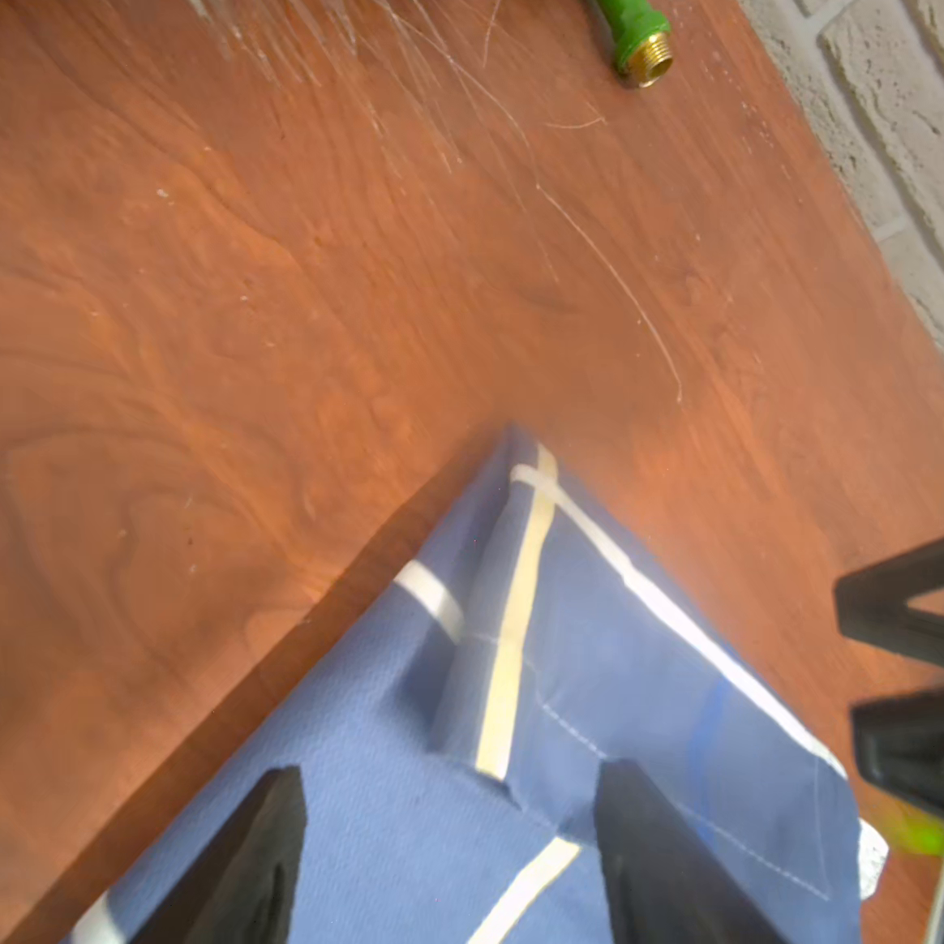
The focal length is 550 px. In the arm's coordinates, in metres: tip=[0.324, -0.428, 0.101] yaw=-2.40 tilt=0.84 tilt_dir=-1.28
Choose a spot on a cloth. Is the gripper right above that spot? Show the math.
Cloth: pixel (529, 662)
Spot straight below the gripper: (353, 707)
Error right in the picture ≈ 0.052 m
Error up in the picture ≈ 0.011 m
Picture right, in the arm's axes = (cos(yaw), sin(yaw)) = (cos(-2.40), sin(-2.40)) = (-0.737, -0.675)
Picture up, in the arm's axes = (-sin(yaw), cos(yaw)) = (0.675, -0.737)
Move = error right × picture right + error up × picture up = 0.052 × (-0.737, -0.675) + 0.011 × (0.675, -0.737) = (-0.031, -0.043) m
Goal = tip + move = (0.324, -0.428) + (-0.031, -0.043) = (0.293, -0.471) m
Distance to move = √((-0.031)² + (-0.043)²) = 0.053 m
Lined up (within 0.02 m)? 0.053 ≥ 0.02, so no
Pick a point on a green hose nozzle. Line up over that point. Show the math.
Green hose nozzle: pixel (642, 49)
Spot straight below the gripper: (353, 707)
Error right in the picture ≈ 0.128 m
Error up in the picture ≈ 0.276 m
Picture right, in the arm's axes = (cos(yaw), sin(yaw)) = (cos(-2.40), sin(-2.40)) = (-0.737, -0.675)
Picture up, in the arm's axes = (-sin(yaw), cos(yaw)) = (0.675, -0.737)
Move = error right × picture right + error up × picture up = 0.128 × (-0.737, -0.675) + 0.276 × (0.675, -0.737) = (0.092, -0.290) m
Goal = tip + move = (0.324, -0.428) + (0.092, -0.290) = (0.416, -0.718) m
Distance to move = √(0.092² + (-0.290)²) = 0.304 m
Lined up already (within 0.02 m)? 0.304 ≥ 0.02, so no
